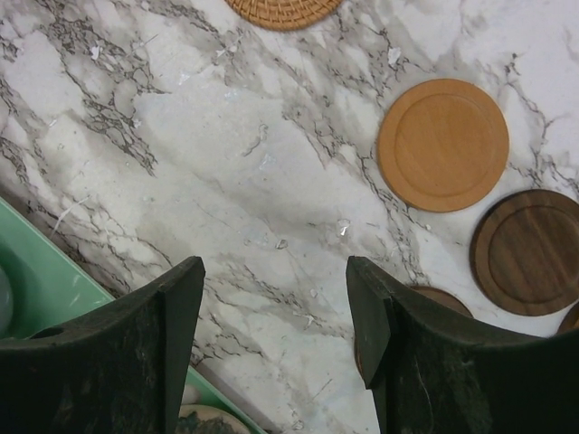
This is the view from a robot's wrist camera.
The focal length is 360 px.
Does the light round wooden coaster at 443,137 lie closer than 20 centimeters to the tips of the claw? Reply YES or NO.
YES

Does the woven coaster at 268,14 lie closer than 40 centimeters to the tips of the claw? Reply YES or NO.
YES

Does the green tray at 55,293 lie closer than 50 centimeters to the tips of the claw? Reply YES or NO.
YES

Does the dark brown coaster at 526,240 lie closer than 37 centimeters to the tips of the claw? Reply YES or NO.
YES

